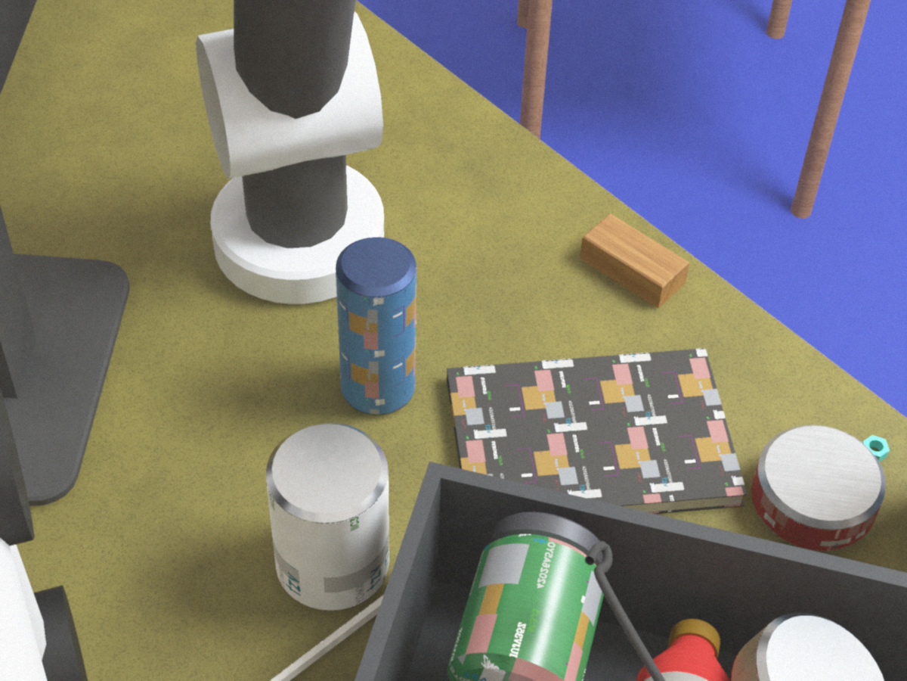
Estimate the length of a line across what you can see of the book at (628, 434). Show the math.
True span: about 19.0 cm
Edges: (456, 448), (727, 427)
Span in the image = sqrt((727 - 456)^2 + (448 - 427)^2) = 272 px
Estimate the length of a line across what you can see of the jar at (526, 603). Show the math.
True span: about 7.2 cm
Edges: (471, 590), (596, 620)
Span in the image = sqrt((596 - 471)^2 + (620 - 590)^2) = 129 px
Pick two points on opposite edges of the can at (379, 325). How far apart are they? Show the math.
True span: about 5.2 cm
Edges: (338, 325), (415, 325)
Span in the image = 415 - 338 = 77 px
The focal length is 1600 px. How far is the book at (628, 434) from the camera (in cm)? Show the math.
Depth = focal length * true span / span in the image = 1600 * 19.0 / 272 = 111.8 cm
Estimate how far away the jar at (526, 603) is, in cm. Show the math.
Depth = focal length * true span / span in the image = 1600 * 7.2 / 129 = 89.3 cm
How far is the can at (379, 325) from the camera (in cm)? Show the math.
Depth = focal length * true span / span in the image = 1600 * 5.2 / 77 = 108.1 cm
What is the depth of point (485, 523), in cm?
97.5
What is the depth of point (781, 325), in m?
1.19
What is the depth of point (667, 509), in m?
1.08
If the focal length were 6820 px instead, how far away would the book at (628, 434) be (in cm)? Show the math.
Depth = focal length * true span / span in the image = 6820 * 19.0 / 272 = 476.4 cm
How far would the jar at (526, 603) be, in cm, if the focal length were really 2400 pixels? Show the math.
Depth = focal length * true span / span in the image = 2400 * 7.2 / 129 = 134.0 cm
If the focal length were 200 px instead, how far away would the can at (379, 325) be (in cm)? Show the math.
Depth = focal length * true span / span in the image = 200 * 5.2 / 77 = 13.5 cm
